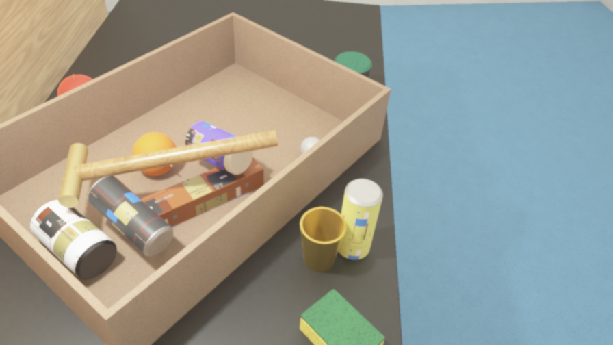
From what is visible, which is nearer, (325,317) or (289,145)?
(325,317)

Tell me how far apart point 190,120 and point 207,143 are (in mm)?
258

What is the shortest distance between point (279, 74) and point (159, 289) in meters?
0.584

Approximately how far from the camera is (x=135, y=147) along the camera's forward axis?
33.01 inches

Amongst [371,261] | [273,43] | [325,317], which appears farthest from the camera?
[273,43]

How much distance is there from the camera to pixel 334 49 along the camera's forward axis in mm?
1210

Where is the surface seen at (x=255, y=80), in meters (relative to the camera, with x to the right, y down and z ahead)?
(-0.112, -0.202, 1.097)

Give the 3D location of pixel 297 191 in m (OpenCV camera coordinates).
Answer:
(-0.014, 0.030, 0.798)

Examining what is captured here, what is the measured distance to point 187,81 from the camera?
3.436ft

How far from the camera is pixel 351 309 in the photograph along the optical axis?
677mm

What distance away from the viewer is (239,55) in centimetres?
111.6

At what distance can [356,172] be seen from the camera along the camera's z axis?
91.6 cm

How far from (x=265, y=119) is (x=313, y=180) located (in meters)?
0.235

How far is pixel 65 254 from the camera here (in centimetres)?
69.3

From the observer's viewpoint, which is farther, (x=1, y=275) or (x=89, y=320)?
(x=1, y=275)

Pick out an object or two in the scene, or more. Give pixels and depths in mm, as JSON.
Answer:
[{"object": "can", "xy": [131, 215], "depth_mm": 704}, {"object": "hammer", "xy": [150, 161], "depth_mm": 742}, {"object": "box", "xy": [204, 193], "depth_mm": 801}]

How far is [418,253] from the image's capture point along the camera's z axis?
1887 mm

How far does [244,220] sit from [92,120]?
393 mm
